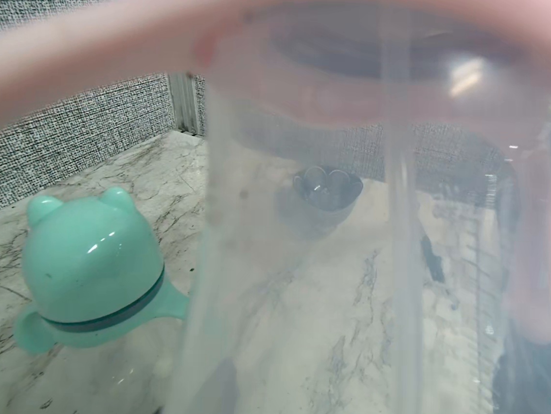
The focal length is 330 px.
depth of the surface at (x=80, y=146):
63.7 cm
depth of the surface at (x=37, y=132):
58.0 cm
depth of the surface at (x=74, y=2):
56.6 cm
